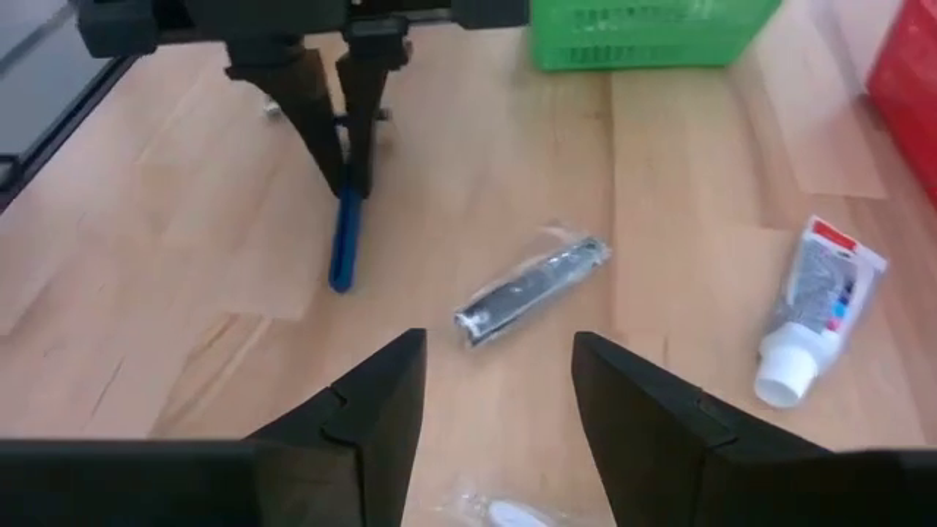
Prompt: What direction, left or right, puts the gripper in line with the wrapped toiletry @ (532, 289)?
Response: right

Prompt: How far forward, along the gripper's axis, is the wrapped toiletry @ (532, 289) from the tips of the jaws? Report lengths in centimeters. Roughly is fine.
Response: 9cm

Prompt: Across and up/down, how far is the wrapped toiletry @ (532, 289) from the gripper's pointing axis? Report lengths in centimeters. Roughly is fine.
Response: 2cm right; 3cm down

